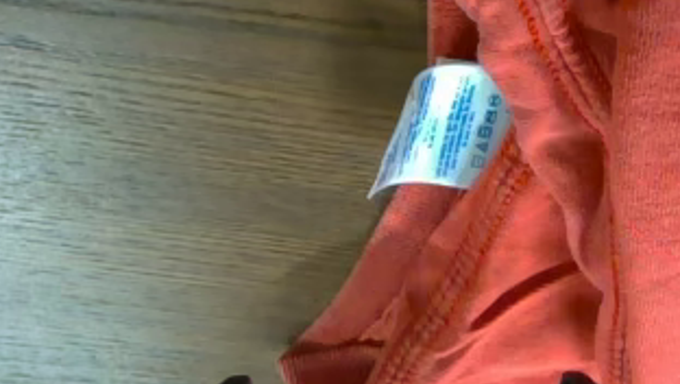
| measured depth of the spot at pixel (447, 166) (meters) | 0.160 |
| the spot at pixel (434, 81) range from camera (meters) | 0.147 |
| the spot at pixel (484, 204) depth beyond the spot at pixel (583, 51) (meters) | 0.045 |
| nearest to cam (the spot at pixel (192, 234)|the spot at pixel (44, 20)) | spot at pixel (44, 20) |
